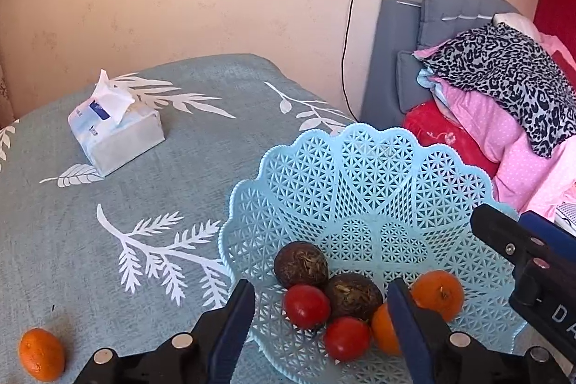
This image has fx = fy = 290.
In photo terms, if a rope tied to the small orange seen at x=438, y=291 is pulled leftwards, does the small orange seen at x=438, y=291 move toward the centre or away from the centre?
Toward the centre.

Is it wrong to say the small orange seen at x=438, y=291 isn't to the right of the red tomato seen at x=306, y=307?
Yes.

